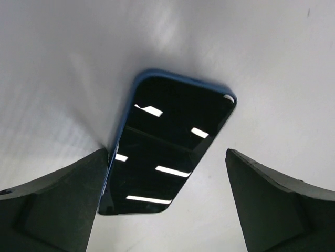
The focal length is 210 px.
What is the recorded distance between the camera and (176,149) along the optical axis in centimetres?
15.7

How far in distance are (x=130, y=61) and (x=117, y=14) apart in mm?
23

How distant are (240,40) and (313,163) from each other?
19.2 centimetres

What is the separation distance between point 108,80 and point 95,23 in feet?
0.096

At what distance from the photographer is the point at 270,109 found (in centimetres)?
15.7

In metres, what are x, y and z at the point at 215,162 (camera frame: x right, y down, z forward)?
(0.044, 0.033, 0.188)

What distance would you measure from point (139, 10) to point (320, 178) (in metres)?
0.292

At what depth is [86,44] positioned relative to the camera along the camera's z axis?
0.101 meters

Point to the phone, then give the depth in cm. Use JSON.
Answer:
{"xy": [167, 142], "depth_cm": 15.0}

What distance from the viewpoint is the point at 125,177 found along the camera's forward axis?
0.166 metres

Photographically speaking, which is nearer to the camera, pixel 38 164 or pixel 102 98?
pixel 102 98

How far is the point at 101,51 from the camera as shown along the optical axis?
0.105 m

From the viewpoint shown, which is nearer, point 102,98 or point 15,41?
point 15,41

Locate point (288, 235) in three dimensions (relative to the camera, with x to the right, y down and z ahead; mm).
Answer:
(42, 38, 70)

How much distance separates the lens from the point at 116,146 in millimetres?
144

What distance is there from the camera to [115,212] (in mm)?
200

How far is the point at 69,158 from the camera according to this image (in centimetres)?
14.8

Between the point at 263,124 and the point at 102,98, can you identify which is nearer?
the point at 102,98
